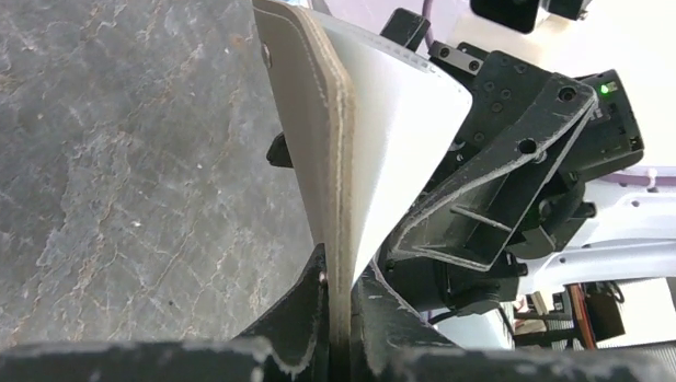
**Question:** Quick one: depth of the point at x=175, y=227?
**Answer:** 12 inches.

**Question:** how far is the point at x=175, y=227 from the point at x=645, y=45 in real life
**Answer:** That's roughly 25 inches.

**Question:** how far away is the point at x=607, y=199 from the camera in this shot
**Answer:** 14 inches from the camera.

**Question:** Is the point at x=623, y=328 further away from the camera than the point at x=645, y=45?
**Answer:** Yes.

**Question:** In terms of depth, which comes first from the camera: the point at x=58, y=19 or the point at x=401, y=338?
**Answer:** The point at x=401, y=338 is the nearer one.

